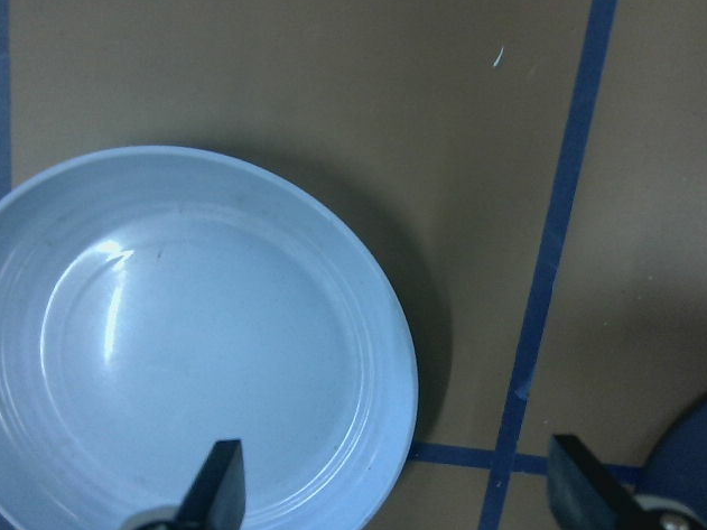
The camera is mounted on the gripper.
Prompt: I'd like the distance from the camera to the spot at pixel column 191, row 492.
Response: Relative to the camera, the spot at pixel column 191, row 492 sits at a depth of 118 mm.

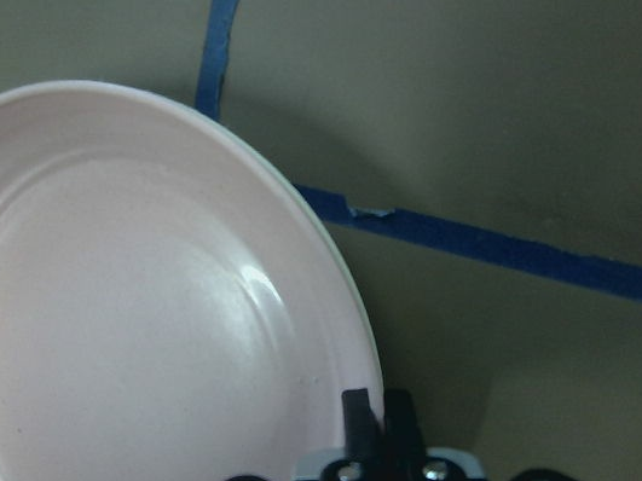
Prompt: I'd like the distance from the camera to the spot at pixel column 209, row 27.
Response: Relative to the camera, the spot at pixel column 209, row 27 sits at a depth of 188 mm.

